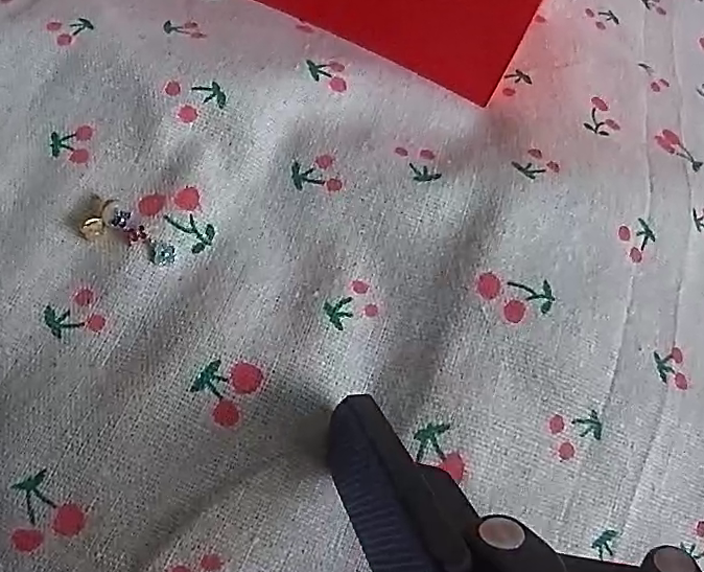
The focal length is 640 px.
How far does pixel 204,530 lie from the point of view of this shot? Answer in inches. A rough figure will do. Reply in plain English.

Looking through the camera, pixel 204,530 is about 4 in away.

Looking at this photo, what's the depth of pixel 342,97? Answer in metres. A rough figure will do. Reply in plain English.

Seen from the camera, pixel 342,97 lies at a depth of 0.16 m.

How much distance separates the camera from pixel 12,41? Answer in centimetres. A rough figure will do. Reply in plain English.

Seen from the camera, pixel 12,41 lies at a depth of 14 cm.

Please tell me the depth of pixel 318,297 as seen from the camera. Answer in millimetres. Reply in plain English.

The camera sees pixel 318,297 at a depth of 136 mm.

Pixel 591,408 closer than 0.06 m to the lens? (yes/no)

no

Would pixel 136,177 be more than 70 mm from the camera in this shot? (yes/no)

yes

